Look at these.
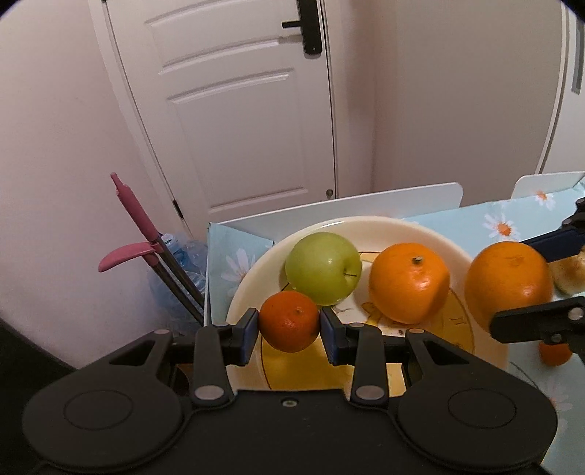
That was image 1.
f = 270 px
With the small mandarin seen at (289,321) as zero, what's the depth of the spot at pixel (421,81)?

49.0 cm

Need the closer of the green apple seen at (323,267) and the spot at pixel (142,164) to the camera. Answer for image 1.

the green apple seen at (323,267)

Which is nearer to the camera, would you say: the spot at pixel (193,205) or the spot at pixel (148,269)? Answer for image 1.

the spot at pixel (148,269)

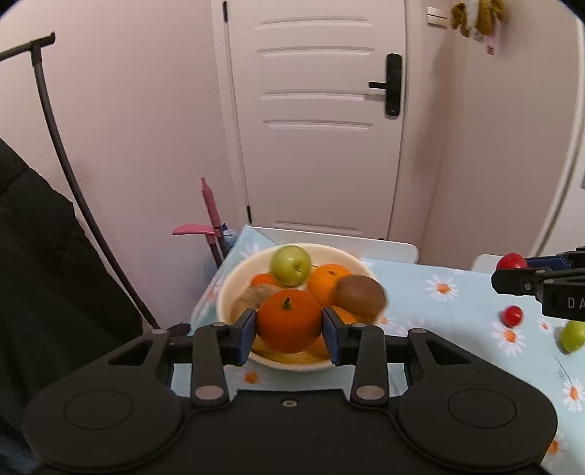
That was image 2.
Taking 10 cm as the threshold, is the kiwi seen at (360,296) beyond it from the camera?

yes

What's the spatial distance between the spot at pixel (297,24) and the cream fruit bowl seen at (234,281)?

109.6 cm

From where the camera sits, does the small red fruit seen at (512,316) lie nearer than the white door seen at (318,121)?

yes

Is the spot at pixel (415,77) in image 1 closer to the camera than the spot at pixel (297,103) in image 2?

yes

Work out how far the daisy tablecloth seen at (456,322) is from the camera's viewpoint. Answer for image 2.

31.2 cm

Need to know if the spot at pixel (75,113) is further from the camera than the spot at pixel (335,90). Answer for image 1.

no

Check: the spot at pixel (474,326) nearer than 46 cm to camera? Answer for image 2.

yes

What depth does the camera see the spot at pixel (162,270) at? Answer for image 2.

91.7 cm

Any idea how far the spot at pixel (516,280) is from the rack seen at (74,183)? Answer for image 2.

56.2 cm

